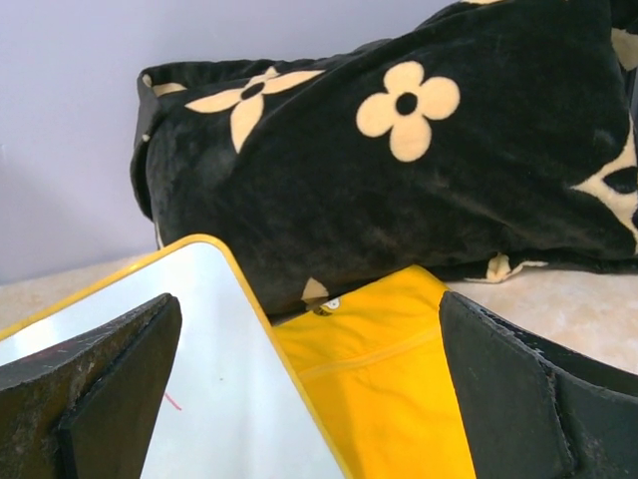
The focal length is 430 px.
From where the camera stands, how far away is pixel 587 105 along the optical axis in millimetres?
430

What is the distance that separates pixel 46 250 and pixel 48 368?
2.873ft

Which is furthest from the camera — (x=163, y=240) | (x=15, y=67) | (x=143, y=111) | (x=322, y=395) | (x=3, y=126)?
(x=3, y=126)

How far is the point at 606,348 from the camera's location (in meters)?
0.420

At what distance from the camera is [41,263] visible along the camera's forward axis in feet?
2.756

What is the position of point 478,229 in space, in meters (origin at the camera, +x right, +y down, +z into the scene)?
(0.174, -0.011, 0.467)

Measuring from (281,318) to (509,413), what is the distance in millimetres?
465

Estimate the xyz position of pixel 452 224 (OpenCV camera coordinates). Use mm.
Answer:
(144, -17, 465)

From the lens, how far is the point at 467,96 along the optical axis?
436 millimetres

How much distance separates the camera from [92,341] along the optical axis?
9.5cm

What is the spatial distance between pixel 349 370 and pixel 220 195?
0.232 metres

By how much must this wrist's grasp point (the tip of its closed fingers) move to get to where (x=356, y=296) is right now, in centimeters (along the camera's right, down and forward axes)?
(4.7, 4.7, 36.7)

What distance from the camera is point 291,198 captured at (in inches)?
18.31

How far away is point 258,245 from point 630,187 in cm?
39.4

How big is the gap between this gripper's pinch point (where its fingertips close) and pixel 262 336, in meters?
0.187

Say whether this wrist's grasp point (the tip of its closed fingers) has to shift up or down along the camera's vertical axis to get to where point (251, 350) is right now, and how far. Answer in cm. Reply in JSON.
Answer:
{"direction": "down", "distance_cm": 6.2}

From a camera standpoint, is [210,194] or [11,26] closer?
[210,194]

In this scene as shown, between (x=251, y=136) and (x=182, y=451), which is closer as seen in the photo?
(x=182, y=451)

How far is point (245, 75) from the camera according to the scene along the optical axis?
0.588 metres

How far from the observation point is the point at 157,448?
30.6cm

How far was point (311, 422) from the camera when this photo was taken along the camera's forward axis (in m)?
0.327

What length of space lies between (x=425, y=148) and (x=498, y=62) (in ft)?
0.384

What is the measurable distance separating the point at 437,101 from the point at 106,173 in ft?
1.808

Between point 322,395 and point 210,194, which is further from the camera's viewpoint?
point 210,194

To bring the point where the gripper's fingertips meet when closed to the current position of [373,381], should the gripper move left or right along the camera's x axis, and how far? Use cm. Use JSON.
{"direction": "right", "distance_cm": 5.5}

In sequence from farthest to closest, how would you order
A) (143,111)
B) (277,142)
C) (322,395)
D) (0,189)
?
(0,189)
(143,111)
(277,142)
(322,395)

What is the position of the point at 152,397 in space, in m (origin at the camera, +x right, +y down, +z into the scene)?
(-0.047, 0.044, 0.120)
